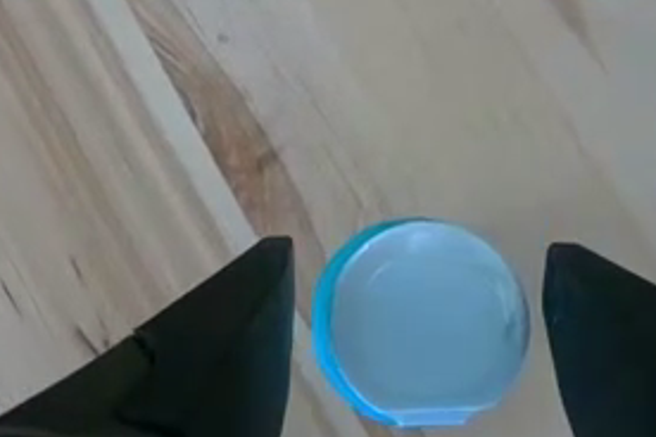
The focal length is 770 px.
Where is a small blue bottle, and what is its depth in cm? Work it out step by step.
Location: (419, 319)
Edges: (420, 219), (420, 426)
Size in pixels = 426 - 219 = 207 px
Actual size ≈ 2.8 cm
Depth = focal length · actual size / size in pixels = 770 · 2.8 / 207 = 10.4 cm
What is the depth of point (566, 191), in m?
0.20
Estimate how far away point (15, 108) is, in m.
0.21
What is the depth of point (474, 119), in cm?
20.8
